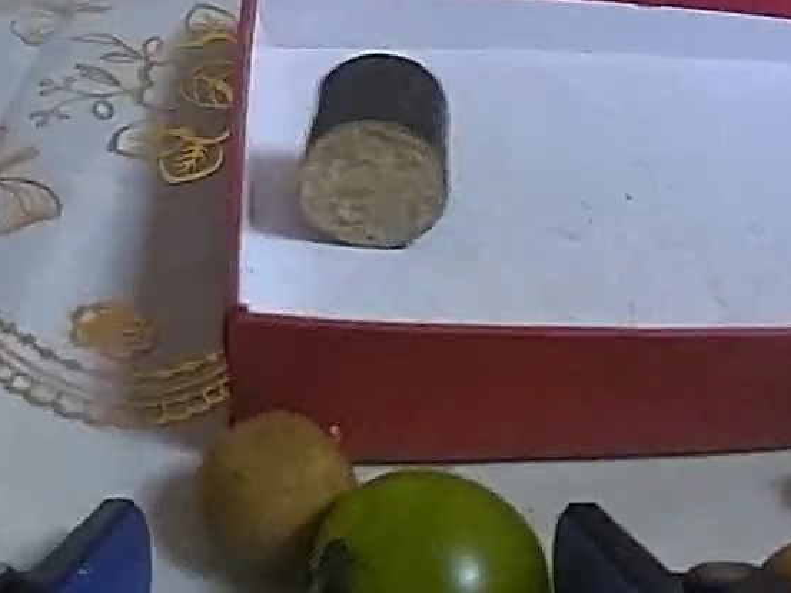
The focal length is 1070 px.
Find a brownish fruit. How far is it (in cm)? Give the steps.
Pixel: (273, 489)
Opposite edges: (217, 550), (314, 423)
Size in pixels = sqrt((314 - 217)^2 + (550 - 423)^2) = 160 px
Actual size ≈ 2.6 cm
Distance = focal length * actual size / size in pixels = 1070 * 2.6 / 160 = 17.4 cm
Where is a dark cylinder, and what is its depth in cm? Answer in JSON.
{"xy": [381, 153], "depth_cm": 23.4}
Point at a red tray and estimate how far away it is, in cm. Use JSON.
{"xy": [674, 382], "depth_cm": 18.4}
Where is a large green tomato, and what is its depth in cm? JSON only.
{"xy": [434, 589], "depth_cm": 14.0}
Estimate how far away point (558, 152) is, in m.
0.29
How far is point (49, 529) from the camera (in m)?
0.17
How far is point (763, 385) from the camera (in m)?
0.18
